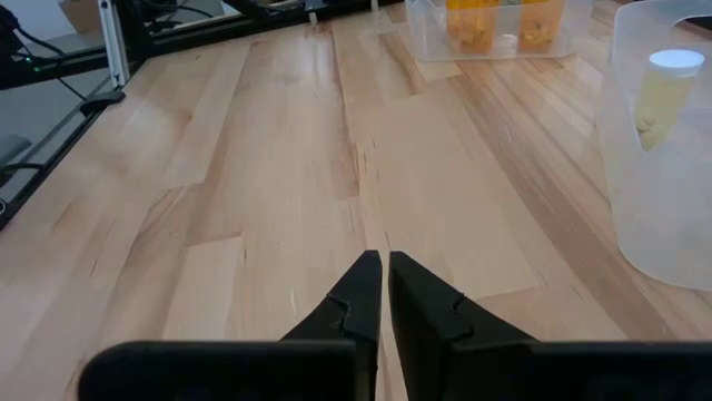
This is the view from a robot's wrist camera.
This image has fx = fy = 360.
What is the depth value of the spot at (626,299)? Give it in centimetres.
19.3 cm

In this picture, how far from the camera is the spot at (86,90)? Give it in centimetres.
56.9 cm

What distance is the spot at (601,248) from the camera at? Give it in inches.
8.5 in

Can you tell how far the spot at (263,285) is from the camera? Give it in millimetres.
238 mm

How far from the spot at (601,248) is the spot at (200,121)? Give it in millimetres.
411 mm

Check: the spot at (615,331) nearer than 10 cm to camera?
no

